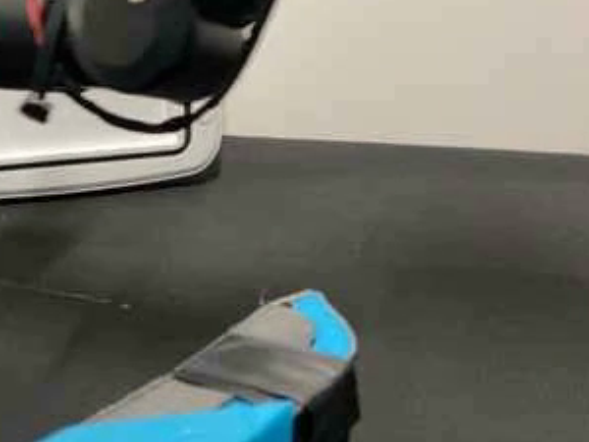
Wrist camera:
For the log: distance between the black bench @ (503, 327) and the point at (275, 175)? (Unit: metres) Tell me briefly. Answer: As the crow flies, the black bench @ (503, 327) to the point at (275, 175) is 0.293 metres.
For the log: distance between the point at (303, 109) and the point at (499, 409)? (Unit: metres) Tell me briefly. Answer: As the crow flies, the point at (303, 109) to the point at (499, 409) is 0.467 metres.
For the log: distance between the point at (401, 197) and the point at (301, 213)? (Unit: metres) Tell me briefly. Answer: As the crow flies, the point at (401, 197) to the point at (301, 213) is 0.090 metres.
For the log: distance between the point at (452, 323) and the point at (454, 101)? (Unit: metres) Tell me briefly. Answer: As the crow flies, the point at (452, 323) to the point at (454, 101) is 0.369 metres.
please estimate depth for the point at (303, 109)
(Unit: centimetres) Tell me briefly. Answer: The point at (303, 109) sits 85.5 centimetres from the camera.
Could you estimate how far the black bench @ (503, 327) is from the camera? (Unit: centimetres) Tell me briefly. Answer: In this image, the depth of the black bench @ (503, 327) is roughly 52.4 centimetres.
